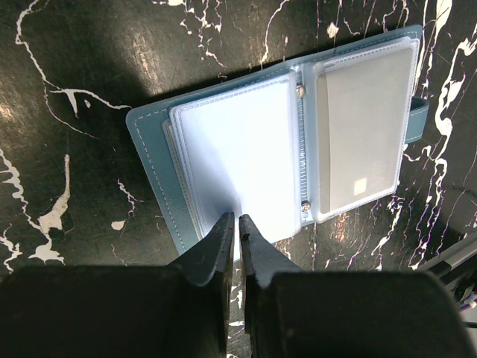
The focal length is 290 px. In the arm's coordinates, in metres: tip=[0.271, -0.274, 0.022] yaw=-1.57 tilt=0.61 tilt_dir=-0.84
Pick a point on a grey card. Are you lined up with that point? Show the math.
Grey card: at (361, 134)
Where the gripper would land if lowered straight down: (235, 219)
Offset right in the picture ≈ 0.072 m
Offset up in the picture ≈ 0.037 m
Picture right, in the arm's axes = (cos(yaw), sin(yaw)) = (cos(-1.57), sin(-1.57)) = (0.001, -1.000)
Picture up, in the arm's axes = (-sin(yaw), cos(yaw)) = (1.000, 0.001)
Move = offset right × picture right + offset up × picture up = 0.072 × (0.001, -1.000) + 0.037 × (1.000, 0.001) = (0.037, -0.072) m
New position = tip + move = (0.271, -0.274) + (0.037, -0.072) = (0.308, -0.346) m
Length of the move = √(0.037² + (-0.072)²) = 0.081 m
Lined up (within 0.02 m)? 0.081 ≥ 0.02, so no
